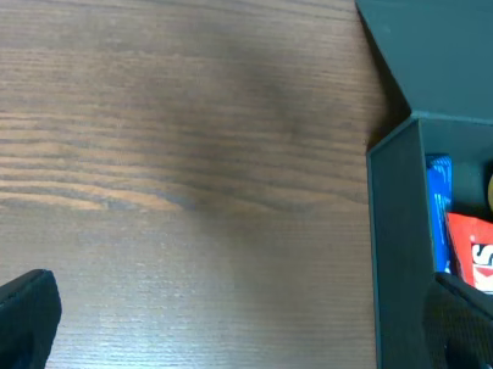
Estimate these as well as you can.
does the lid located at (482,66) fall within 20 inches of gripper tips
yes
